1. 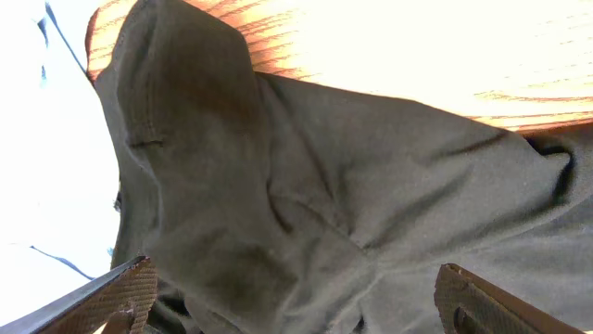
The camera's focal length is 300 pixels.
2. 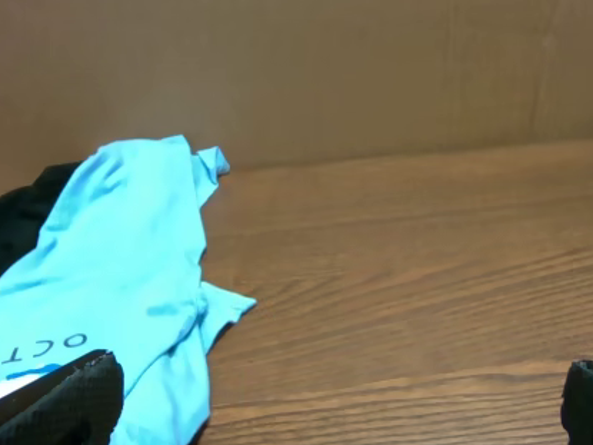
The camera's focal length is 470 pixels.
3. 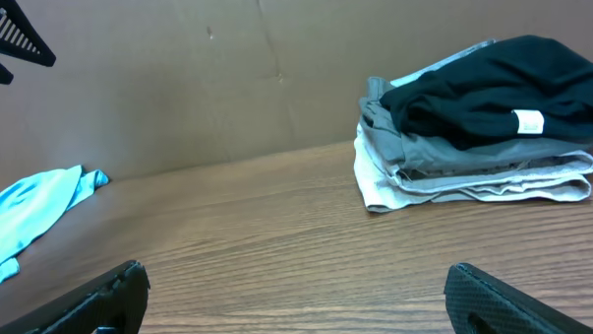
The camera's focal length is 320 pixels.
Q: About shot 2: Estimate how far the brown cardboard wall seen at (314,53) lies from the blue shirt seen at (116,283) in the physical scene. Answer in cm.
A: 34.6
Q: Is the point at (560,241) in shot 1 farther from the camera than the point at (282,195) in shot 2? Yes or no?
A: no
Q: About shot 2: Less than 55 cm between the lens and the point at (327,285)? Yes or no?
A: yes
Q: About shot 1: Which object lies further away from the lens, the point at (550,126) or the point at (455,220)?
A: point at (455,220)
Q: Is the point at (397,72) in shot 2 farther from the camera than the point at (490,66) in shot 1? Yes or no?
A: yes
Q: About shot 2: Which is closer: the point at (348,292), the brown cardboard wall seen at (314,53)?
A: point at (348,292)
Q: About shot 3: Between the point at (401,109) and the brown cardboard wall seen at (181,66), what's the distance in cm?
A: 42.0
